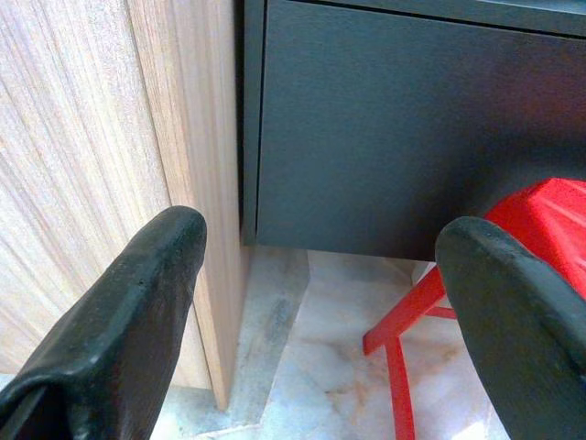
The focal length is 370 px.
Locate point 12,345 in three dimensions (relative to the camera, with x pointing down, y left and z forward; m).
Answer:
(0.143, 0.324, 0.410)

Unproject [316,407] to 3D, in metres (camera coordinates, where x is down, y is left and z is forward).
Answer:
(0.307, -0.024, 0.598)

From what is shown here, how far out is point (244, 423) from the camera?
22.41 inches

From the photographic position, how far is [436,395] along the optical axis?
62.7 cm

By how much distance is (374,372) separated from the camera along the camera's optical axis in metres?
0.65

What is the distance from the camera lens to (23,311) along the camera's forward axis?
0.35 metres

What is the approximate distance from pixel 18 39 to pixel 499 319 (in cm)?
20.6

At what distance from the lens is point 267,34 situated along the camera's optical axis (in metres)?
0.31

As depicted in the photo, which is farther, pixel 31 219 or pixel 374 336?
pixel 374 336

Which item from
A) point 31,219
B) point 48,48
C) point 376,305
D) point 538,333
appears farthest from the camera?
point 376,305

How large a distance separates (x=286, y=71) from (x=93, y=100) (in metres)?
0.20

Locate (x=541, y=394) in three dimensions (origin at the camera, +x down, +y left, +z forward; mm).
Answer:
(31, -41, 64)

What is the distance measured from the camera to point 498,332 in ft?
0.25

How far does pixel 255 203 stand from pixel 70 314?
405 millimetres

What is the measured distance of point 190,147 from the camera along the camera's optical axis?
0.710ft

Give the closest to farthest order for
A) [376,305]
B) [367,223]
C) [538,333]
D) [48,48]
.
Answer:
1. [538,333]
2. [48,48]
3. [367,223]
4. [376,305]

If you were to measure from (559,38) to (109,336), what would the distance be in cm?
38.7

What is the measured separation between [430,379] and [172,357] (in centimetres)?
66.6

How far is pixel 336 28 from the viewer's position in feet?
1.01

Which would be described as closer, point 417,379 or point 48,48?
point 48,48

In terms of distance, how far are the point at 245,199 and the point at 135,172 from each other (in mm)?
252

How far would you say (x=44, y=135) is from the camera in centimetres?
19.4
